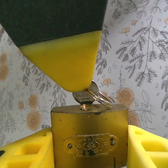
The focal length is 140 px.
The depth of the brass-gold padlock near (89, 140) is 77 millimetres.
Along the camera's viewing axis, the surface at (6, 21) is 49 millimetres out.
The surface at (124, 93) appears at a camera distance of 223 millimetres.
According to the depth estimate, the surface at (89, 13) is 50 millimetres from the camera.
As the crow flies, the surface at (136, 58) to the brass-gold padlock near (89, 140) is 186 millimetres.
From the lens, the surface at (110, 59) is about 246 millimetres away.
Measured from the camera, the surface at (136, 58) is 225 millimetres away.
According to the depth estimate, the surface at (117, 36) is 248 millimetres from the camera.
